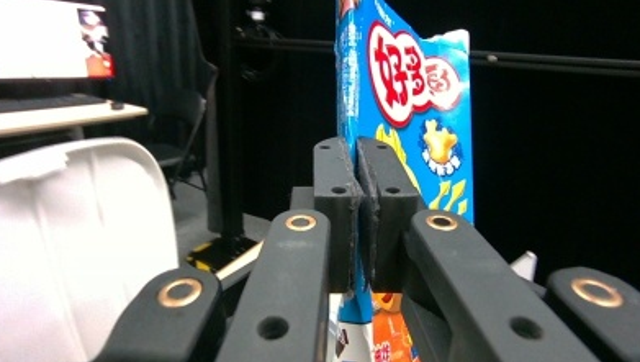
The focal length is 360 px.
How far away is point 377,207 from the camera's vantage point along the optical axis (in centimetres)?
8.3

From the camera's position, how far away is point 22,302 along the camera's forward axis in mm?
145

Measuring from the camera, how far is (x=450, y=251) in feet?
0.220

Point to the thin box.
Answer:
(413, 85)

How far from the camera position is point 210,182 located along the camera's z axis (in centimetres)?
163.9

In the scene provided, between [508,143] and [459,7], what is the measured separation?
0.411 metres

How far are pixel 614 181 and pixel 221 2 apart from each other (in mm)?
1403

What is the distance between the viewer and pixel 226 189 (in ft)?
5.355

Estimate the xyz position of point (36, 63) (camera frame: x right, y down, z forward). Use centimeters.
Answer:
(-135.9, -56.7, 171.1)

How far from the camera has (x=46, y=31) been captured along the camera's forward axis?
1729mm

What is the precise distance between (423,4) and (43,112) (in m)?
1.625

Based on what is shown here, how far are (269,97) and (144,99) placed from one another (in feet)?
3.893

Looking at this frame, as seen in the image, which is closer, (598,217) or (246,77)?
(598,217)

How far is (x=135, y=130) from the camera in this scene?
2174 mm

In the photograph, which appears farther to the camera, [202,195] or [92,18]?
[202,195]

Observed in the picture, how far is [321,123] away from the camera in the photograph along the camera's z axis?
4.726ft

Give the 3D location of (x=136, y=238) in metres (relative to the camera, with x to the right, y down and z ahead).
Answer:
(-0.108, 0.034, 0.211)

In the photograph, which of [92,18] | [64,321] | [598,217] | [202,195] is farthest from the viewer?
[202,195]

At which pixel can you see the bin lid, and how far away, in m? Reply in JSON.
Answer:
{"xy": [69, 251], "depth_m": 0.165}
